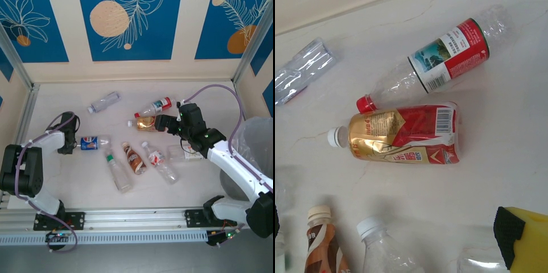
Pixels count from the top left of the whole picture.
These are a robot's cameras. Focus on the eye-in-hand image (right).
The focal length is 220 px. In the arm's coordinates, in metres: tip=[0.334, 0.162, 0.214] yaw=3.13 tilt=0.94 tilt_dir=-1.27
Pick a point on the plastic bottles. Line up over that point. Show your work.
Plastic bottles: pixel (296, 73)
Where the gripper would land: (449, 227)
Error right in the image ≈ -0.251 m
Error up in the image ≈ 0.270 m
Image right, in the arm's axes = (cos(yaw), sin(yaw)) = (cos(3.13), sin(3.13)) = (-1.000, 0.012)
Image up, in the arm's axes = (-sin(yaw), cos(yaw)) = (-0.012, -1.000)
Move = error right × image right + error up × image up = -0.251 × (-1.000, 0.012) + 0.270 × (-0.012, -1.000) = (0.248, -0.273) m
New position = tip + move = (0.334, 0.162) + (0.248, -0.273) = (0.582, -0.111) m
Distance to move = √(0.248² + (-0.273)²) = 0.369 m
Lined up before the move (within 0.02 m)? 0.369 ≥ 0.02, so no
